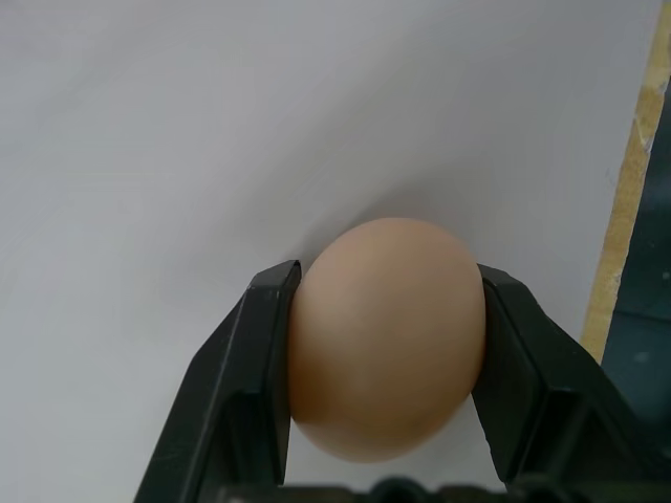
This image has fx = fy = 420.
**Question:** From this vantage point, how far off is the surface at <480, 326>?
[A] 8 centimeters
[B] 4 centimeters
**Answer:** [A] 8 centimeters

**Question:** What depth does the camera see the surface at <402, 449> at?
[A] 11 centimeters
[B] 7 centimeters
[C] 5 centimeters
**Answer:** [B] 7 centimeters

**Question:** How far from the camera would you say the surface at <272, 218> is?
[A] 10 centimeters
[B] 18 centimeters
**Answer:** [A] 10 centimeters

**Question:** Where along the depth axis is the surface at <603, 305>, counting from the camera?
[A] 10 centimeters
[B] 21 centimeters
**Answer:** [A] 10 centimeters

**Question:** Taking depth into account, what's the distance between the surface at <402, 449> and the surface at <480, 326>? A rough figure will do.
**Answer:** 3 centimeters

